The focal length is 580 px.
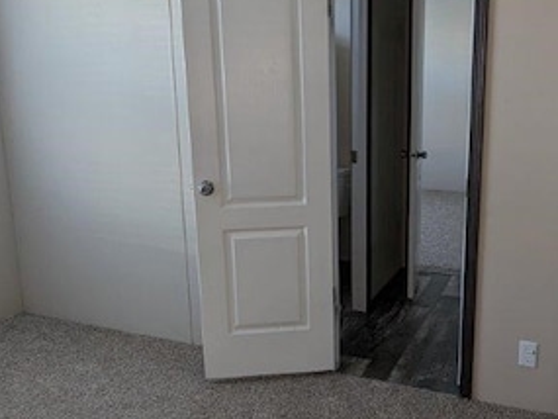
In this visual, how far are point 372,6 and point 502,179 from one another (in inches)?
60.6

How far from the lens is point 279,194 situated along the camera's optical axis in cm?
270

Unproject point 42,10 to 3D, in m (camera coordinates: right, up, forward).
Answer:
(-1.28, 1.09, 3.31)

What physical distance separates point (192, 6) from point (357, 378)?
6.18 ft

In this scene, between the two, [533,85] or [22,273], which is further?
[22,273]

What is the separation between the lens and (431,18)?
23.6 ft

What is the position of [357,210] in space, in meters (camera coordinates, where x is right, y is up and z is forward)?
(0.50, 0.00, 3.55)

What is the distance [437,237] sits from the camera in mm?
5337

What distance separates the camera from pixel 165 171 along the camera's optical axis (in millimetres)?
3177

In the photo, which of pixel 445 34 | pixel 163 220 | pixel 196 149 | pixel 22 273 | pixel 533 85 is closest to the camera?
pixel 533 85

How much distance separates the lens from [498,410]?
2479 millimetres

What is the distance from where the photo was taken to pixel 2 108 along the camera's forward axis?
3596 millimetres

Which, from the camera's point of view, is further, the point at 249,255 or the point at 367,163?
the point at 367,163

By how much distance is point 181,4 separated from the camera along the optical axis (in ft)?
8.73

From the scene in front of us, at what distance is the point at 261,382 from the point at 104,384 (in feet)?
2.50

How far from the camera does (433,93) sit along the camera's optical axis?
7.41 meters

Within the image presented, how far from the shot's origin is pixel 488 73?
2.29 meters

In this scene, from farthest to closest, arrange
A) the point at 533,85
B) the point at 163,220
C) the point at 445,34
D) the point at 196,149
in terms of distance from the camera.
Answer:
the point at 445,34
the point at 163,220
the point at 196,149
the point at 533,85

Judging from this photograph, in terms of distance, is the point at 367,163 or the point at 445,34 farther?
the point at 445,34

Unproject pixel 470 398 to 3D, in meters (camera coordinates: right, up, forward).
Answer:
(0.88, -0.85, 2.57)

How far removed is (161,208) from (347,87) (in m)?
1.65

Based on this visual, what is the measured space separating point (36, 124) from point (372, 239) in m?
2.12

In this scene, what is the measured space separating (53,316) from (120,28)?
1.83 meters
